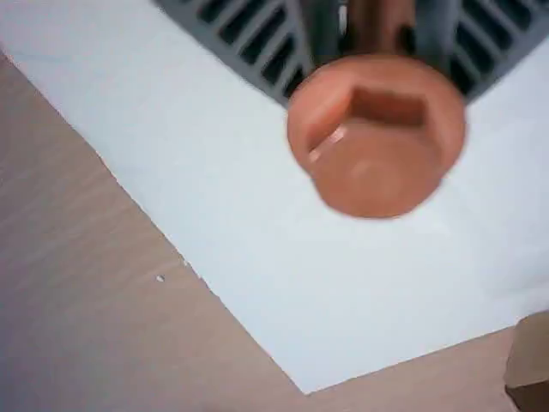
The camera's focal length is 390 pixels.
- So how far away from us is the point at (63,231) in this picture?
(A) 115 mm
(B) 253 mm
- B
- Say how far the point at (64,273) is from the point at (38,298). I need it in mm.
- 20 mm
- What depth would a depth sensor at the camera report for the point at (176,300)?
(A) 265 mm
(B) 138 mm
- A
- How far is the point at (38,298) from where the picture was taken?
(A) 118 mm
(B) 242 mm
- B
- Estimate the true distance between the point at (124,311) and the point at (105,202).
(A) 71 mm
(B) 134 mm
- A
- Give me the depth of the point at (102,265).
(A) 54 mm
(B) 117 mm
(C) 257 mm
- C
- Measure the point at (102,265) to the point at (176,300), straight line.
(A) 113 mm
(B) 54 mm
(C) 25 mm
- B
